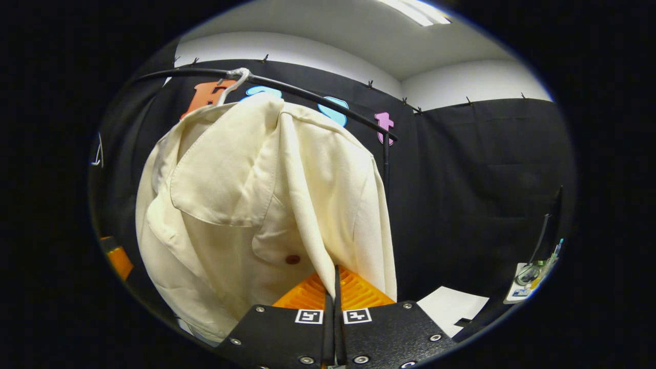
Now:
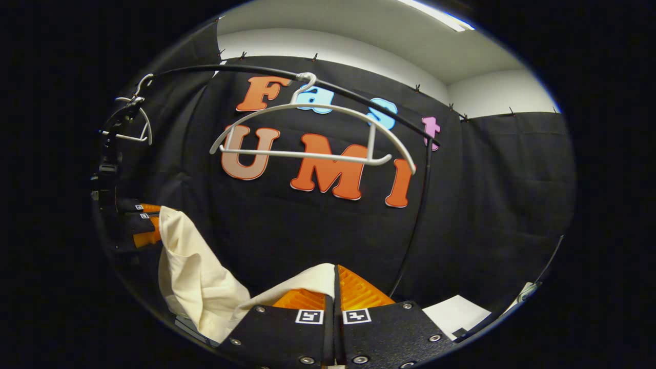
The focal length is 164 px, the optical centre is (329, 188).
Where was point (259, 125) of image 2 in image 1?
hidden
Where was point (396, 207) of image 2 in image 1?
hidden
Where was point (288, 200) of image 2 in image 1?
hidden
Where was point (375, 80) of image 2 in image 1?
[326, 79]
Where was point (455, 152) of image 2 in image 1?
[411, 145]
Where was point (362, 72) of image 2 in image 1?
[312, 70]
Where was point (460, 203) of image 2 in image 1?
[424, 194]
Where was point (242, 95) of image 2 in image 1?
[186, 104]
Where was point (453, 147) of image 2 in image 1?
[408, 140]
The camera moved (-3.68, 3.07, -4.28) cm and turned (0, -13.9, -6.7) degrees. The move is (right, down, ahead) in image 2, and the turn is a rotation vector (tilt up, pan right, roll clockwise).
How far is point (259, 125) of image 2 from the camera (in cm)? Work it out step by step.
Same point in image 1: hidden, so can't triangulate
Depth by eye ≈ 76.6 cm
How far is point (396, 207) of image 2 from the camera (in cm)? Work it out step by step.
Same point in image 1: hidden, so can't triangulate
Depth by eye ≈ 96.6 cm
